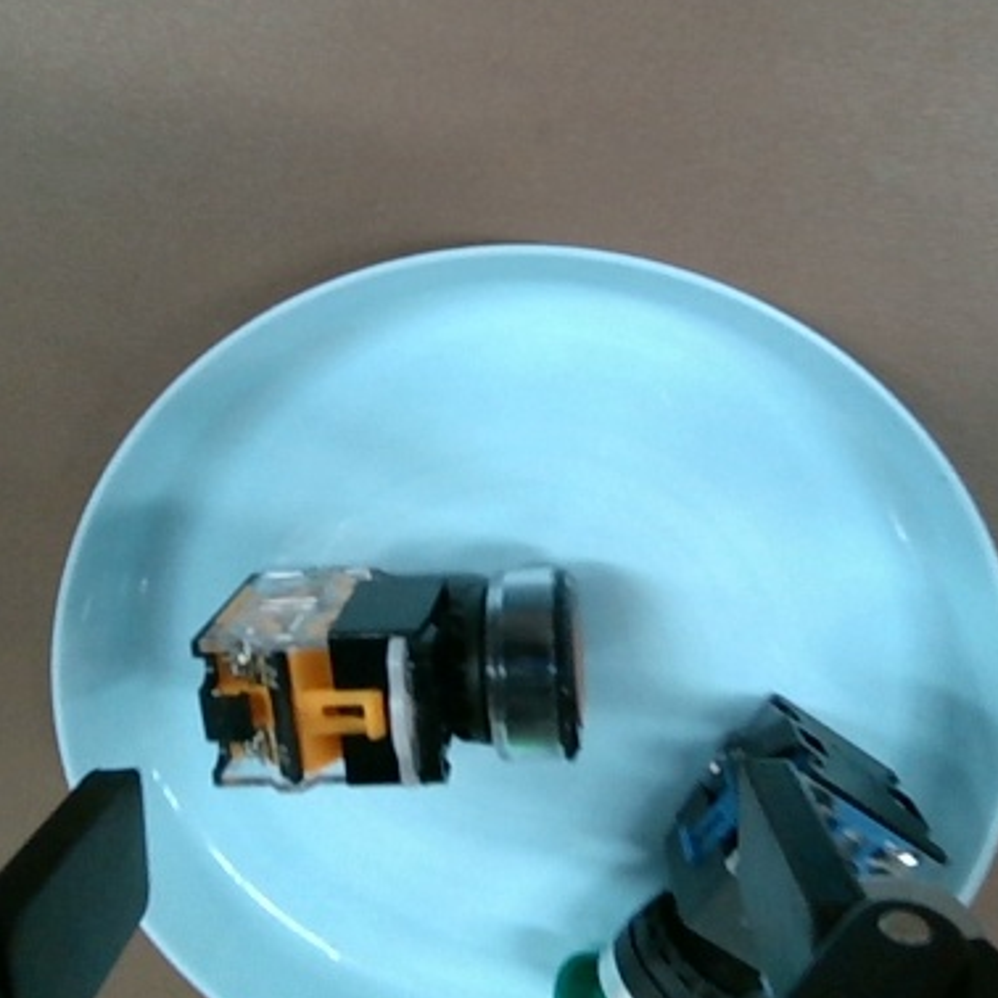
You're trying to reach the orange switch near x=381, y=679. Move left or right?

left

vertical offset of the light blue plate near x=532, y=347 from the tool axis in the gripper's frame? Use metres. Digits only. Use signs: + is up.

0.069

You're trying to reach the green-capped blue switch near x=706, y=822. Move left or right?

right

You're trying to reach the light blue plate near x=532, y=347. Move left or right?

right

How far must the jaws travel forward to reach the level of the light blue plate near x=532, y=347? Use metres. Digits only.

0.037

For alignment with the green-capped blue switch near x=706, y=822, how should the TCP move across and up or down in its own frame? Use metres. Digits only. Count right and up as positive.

[0.048, -0.023]

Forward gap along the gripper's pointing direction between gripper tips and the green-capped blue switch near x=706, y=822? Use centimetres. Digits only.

3.2

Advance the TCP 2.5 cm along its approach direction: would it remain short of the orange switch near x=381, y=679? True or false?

False

